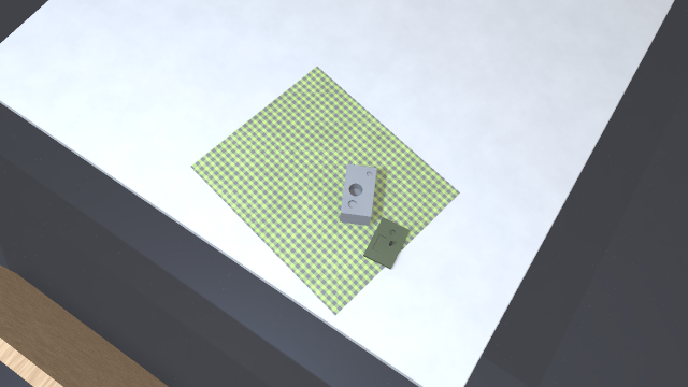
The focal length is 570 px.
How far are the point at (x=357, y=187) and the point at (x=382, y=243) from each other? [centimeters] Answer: 11.3 centimetres
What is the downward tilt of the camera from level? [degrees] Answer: 67 degrees
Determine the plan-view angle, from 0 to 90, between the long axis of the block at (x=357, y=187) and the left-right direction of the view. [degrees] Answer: 83 degrees
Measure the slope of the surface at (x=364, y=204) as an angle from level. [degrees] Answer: 0 degrees
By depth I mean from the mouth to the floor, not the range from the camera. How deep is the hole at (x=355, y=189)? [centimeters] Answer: 2.3 centimetres
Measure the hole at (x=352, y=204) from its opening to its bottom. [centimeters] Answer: 0.7 centimetres
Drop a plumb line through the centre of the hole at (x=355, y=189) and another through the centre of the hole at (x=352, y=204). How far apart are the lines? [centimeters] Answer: 2.9 centimetres
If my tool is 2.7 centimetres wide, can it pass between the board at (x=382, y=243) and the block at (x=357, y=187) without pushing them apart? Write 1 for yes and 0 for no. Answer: 0
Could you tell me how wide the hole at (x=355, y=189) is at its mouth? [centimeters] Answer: 2.5 centimetres
